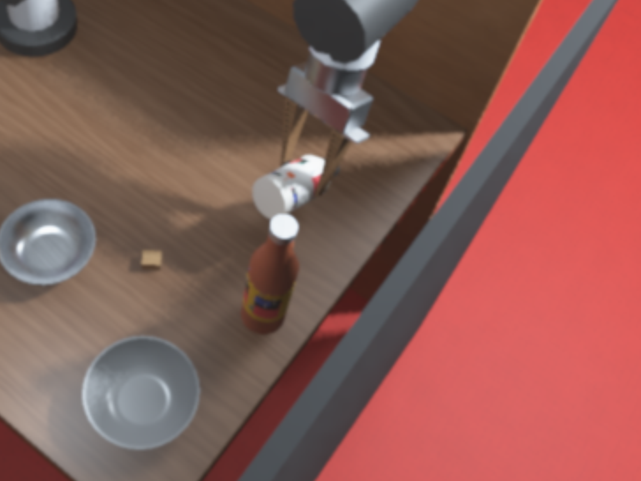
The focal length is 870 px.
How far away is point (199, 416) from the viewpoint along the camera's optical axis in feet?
3.59

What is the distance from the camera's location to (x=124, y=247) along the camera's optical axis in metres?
1.19

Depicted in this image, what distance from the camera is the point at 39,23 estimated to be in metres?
1.31

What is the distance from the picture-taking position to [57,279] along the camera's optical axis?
113.8 cm

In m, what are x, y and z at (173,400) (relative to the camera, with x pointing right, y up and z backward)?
(-0.184, -0.200, -1.094)

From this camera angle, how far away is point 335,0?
0.94 m

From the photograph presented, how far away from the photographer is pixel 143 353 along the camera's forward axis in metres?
1.10

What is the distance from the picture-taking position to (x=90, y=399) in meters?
1.05

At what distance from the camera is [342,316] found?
75.94 inches

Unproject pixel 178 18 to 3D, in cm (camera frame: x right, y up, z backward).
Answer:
(-23.6, 37.2, -142.1)

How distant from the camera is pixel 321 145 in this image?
4.376 ft

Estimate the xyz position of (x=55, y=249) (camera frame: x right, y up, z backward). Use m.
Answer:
(-0.364, -0.014, -1.170)
